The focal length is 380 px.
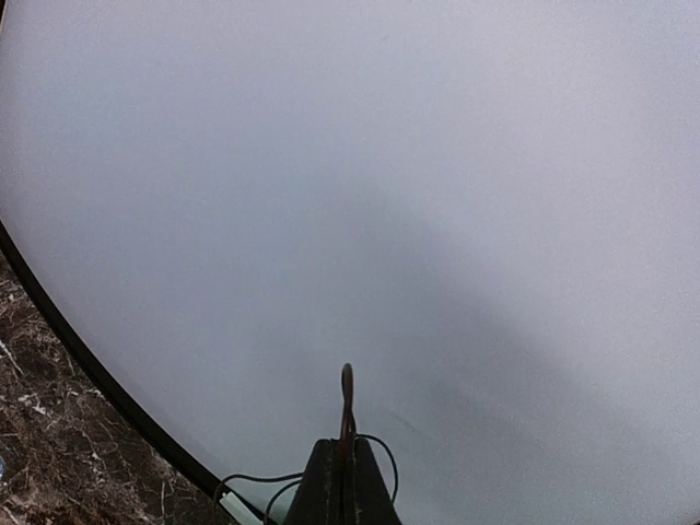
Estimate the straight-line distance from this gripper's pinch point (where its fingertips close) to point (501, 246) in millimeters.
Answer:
156

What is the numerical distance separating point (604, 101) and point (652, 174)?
48 mm

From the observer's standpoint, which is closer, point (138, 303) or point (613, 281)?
point (613, 281)

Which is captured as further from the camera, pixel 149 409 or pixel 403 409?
pixel 149 409

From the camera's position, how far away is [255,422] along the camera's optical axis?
0.342 metres

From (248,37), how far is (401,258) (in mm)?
184

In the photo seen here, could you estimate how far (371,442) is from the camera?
28.9cm

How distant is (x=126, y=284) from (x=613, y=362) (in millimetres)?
446

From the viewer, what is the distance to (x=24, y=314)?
0.423m

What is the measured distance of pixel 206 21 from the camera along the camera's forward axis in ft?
0.759

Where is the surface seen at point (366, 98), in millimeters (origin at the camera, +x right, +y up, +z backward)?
(16, 97, -207)

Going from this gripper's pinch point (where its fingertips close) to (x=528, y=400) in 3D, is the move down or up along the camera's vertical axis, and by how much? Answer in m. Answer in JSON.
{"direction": "down", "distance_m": 0.042}

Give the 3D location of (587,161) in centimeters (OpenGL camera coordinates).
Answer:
(13.4, 5.5, -16.8)

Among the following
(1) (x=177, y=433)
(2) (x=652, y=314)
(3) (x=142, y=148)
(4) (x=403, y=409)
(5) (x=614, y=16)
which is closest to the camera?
(5) (x=614, y=16)

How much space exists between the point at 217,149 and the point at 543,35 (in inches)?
9.07

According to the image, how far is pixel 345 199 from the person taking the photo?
234 millimetres

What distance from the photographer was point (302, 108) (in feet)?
0.740

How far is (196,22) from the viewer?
0.235m

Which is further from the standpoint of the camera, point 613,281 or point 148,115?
point 148,115

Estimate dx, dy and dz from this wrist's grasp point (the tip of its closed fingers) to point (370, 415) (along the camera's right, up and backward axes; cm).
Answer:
(2.4, -6.8, -18.7)

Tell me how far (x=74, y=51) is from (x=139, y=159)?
186 mm

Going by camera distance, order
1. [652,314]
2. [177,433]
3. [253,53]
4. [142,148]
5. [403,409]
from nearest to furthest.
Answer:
1. [652,314]
2. [253,53]
3. [403,409]
4. [142,148]
5. [177,433]

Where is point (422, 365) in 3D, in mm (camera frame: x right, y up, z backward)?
(57, -70, -247)

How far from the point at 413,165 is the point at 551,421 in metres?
0.199

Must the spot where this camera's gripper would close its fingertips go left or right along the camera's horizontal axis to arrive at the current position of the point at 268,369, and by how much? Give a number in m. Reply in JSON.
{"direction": "left", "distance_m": 0.061}

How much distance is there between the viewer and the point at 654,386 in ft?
0.593

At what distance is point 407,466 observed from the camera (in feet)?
0.927
